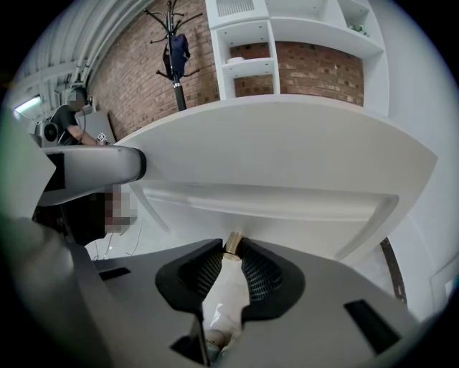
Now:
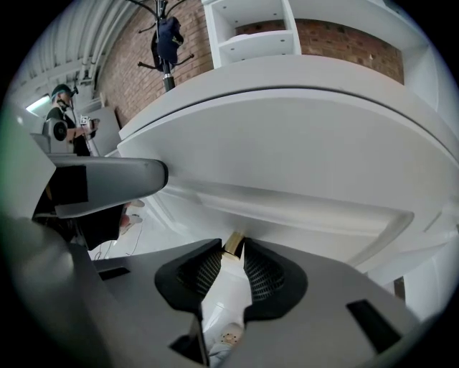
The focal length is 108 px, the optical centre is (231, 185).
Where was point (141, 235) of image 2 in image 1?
[142, 232]
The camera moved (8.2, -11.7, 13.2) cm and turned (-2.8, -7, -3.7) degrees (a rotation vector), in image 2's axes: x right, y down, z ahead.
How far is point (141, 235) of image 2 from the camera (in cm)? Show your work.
In image 1: (142, 232)
Lens distortion: too large to triangulate
Depth ≈ 78.3 cm
